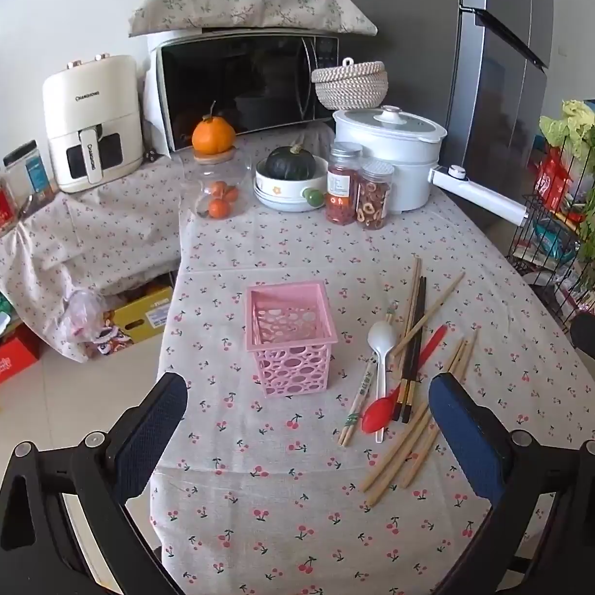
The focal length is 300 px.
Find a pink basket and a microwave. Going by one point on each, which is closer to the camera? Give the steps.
Pink basket: pixel (290, 330), depth: about 33.0 cm
Microwave: pixel (252, 75), depth: about 53.6 cm
Depths: 33.0 < 53.6
Closer: pink basket
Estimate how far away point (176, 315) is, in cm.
39.4
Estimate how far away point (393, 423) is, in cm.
28.9
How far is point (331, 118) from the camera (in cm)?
73.6
